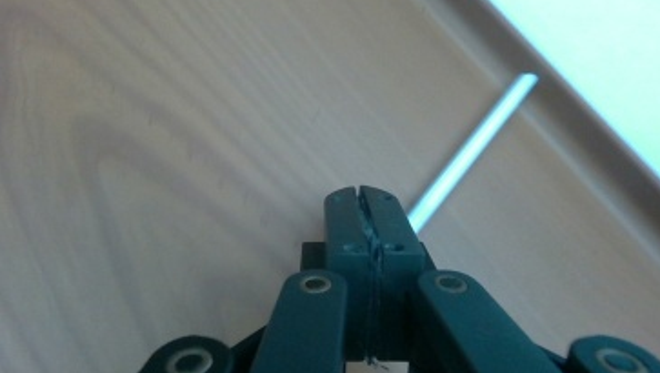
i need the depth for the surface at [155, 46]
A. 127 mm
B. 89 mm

A

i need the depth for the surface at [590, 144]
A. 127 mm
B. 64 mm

A

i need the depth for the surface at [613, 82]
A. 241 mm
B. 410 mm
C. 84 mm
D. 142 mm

D

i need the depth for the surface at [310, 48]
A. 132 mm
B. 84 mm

A

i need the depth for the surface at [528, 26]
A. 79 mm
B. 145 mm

B

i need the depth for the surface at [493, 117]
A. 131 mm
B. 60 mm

A

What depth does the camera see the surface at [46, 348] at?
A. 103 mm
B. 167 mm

A

